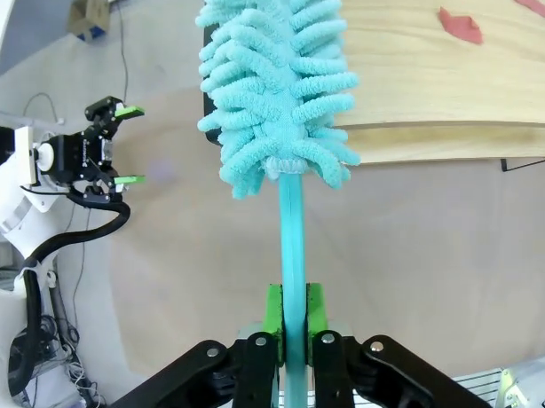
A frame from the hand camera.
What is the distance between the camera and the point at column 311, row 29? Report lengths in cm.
11.3
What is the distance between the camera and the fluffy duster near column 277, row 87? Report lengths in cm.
11.3
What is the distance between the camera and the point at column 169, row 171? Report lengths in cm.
58.7
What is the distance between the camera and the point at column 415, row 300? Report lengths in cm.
50.4
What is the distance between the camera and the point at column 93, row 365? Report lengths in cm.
164.9
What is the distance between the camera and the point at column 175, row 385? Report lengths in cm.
8.4
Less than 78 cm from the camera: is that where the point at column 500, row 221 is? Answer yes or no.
Yes
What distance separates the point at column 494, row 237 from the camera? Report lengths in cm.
47.6
